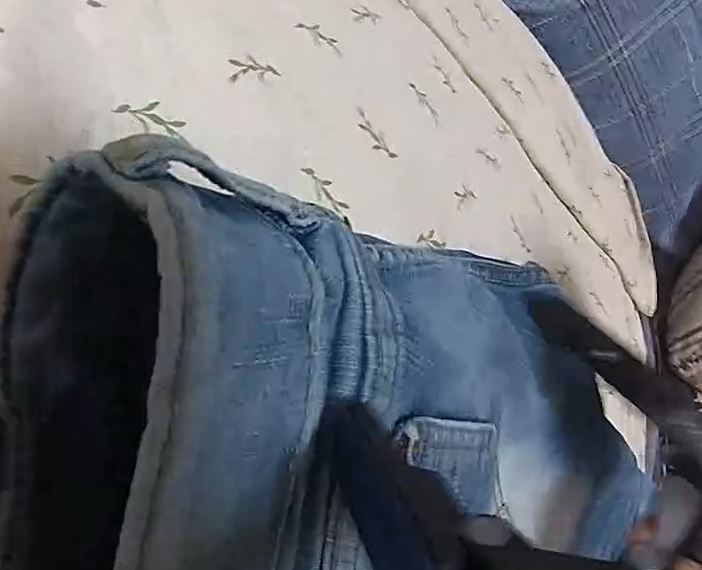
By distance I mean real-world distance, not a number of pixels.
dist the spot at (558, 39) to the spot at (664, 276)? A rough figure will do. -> 41 cm
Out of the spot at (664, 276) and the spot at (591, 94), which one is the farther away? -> the spot at (664, 276)
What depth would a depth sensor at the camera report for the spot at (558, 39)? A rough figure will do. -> 55 cm
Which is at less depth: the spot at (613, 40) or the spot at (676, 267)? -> the spot at (613, 40)
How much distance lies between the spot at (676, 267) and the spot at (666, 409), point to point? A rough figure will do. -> 60 cm
